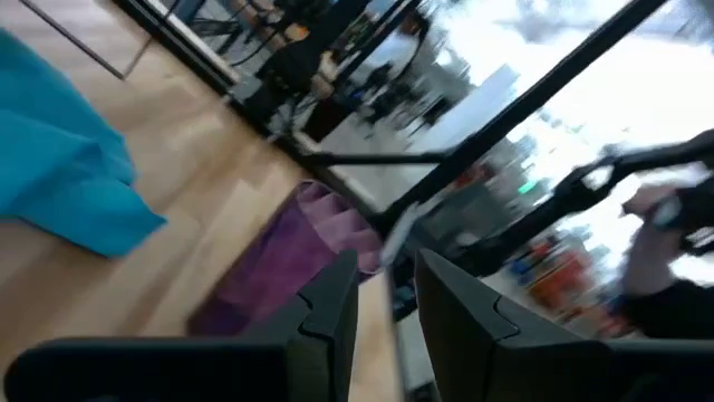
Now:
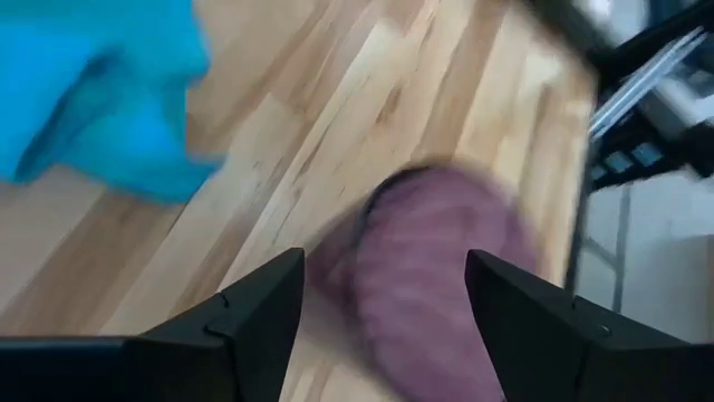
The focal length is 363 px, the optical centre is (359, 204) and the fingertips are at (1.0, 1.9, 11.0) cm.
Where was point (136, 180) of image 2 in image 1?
[94, 231]
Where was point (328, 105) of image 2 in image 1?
[216, 219]
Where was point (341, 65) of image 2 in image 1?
[221, 200]
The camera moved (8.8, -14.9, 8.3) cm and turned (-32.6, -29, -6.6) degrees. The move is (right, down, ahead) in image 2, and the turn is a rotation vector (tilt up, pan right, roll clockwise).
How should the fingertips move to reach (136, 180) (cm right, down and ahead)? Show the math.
Same point in image 1: (94, 231)
Lens distortion: small
Without the rotation = (94, 231) rotated by (32.6, 29, 6.6) degrees = (310, 1)
Parallax in y = 1 - 180 = -179 px
Pixels from centre = 1 - 204 = -203 px
Depth = (focal length × move down - pixels from centre × move ahead) / parallax = (363 × (-14.9) - (-203) × 8.3) / (-179) = (-5408.7 - (-1684.9)) / (-179) = -3723.8 / (-179) = 20.8 cm
Right of the camera = (x - centre x) × depth / focal length = (136 - 359) × 20.8 / 363 = -12.8 cm
Down from the camera = (y - centre y) × depth / focal length = (180 - 204) × 20.8 / 363 = -1.4 cm
Offset = (right, down, depth) - fingertips = (-12.8, -1.4, 20.8) - (1.0, 1.9, 11.0) = (-13.8, -3.3, 9.8) cm
Would the fingertips close on that exact spot? no
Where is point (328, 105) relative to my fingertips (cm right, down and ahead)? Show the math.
Same point in image 1: (216, 219)
Lens distortion: small
Without the rotation = (216, 219) rotated by (32.6, 29, 6.6) degrees = (417, -13)
Parallax in y = -13 - 105 = -118 px
Pixels from centre = -13 - 204 = -217 px
Depth = (focal length × move down - pixels from centre × move ahead) / parallax = (363 × (-14.9) - (-217) × 8.3) / (-118) = (-5408.7 - (-1801.1)) / (-118) = -3607.6 / (-118) = 30.6 cm
Right of the camera = (x - centre x) × depth / focal length = (328 - 359) × 30.6 / 363 = -2.6 cm
Down from the camera = (y - centre y) × depth / focal length = (105 - 204) × 30.6 / 363 = -8.3 cm
Offset = (right, down, depth) - fingertips = (-2.6, -8.3, 30.6) - (1.0, 1.9, 11.0) = (-3.6, -10.2, 19.6) cm
Would the fingertips close on that exact spot? no
